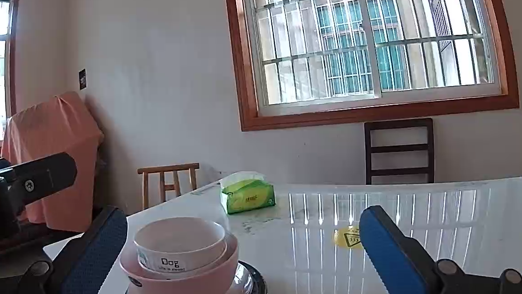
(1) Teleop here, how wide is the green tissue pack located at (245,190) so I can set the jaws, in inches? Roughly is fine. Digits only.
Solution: 5
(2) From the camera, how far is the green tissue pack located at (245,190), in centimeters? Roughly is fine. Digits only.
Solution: 71
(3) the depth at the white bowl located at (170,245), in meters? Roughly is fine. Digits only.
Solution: 0.34
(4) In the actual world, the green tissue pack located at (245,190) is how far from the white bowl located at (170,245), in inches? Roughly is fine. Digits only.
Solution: 15
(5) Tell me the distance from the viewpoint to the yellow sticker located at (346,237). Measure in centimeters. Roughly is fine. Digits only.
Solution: 48
